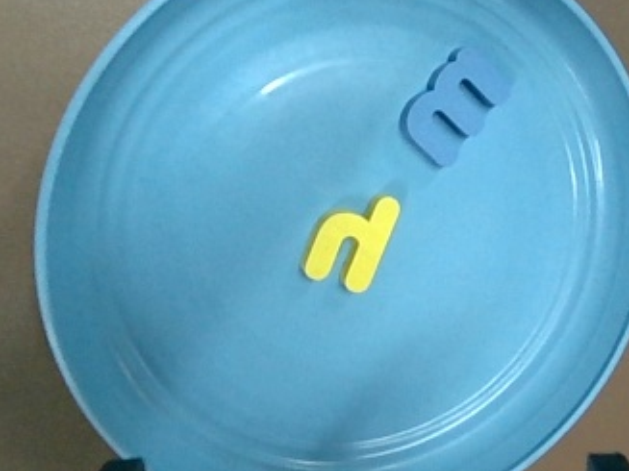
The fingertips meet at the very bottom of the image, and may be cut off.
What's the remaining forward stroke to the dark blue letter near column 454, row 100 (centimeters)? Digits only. 8.9
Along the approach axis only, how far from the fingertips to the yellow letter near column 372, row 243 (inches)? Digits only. 3.3
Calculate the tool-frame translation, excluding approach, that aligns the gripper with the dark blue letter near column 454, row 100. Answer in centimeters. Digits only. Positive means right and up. 2.3, 8.1
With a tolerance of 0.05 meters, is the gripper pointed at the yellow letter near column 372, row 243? Yes
